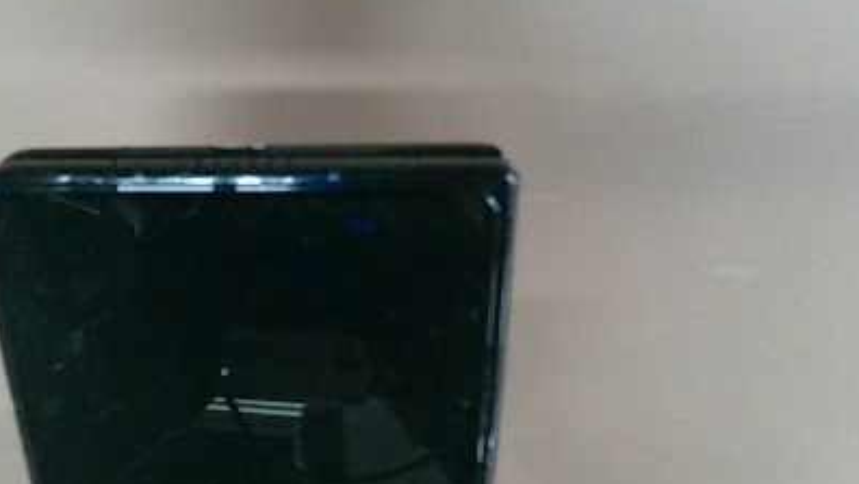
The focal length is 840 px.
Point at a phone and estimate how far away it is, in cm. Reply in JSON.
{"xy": [250, 339], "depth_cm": 11.7}
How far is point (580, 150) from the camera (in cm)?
20.7
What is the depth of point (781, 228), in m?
0.213
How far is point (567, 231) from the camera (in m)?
0.216
